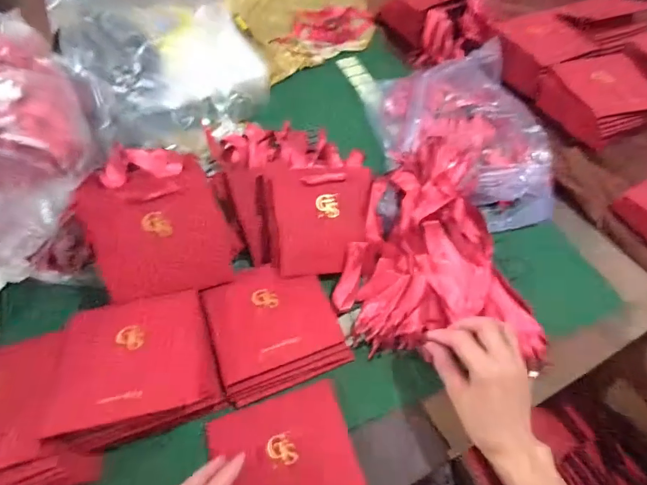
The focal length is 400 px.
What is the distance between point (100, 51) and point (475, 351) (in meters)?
0.722

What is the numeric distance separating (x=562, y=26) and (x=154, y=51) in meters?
0.790

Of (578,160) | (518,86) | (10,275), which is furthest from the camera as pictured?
(518,86)

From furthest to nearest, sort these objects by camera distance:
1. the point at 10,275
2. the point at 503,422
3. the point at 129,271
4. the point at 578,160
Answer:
the point at 578,160 → the point at 10,275 → the point at 129,271 → the point at 503,422

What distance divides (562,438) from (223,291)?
58.5 centimetres

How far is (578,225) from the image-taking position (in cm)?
58.2

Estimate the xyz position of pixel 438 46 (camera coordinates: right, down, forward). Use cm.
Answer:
(22.4, -38.2, 77.7)

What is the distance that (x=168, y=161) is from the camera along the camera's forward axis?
0.482m

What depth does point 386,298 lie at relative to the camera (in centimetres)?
49.1

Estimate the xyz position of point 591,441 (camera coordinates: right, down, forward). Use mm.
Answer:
(427, 318, 641)

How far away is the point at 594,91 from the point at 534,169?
36.5 cm

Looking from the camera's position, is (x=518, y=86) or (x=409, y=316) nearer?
(x=409, y=316)

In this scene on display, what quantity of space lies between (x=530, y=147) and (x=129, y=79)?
2.052 feet

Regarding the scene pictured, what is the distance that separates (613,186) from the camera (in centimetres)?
60.1

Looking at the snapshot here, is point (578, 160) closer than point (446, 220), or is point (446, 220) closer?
point (446, 220)

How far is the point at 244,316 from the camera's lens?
47.1 centimetres

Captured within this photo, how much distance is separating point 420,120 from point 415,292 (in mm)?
301

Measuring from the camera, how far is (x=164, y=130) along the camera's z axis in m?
0.647

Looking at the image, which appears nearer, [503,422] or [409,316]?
[503,422]

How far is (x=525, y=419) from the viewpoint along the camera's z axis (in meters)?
0.374

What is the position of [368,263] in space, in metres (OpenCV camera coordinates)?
(0.058, 0.028, 0.517)

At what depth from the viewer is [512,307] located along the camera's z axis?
46.8 centimetres

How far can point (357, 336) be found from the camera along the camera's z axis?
1.558 feet
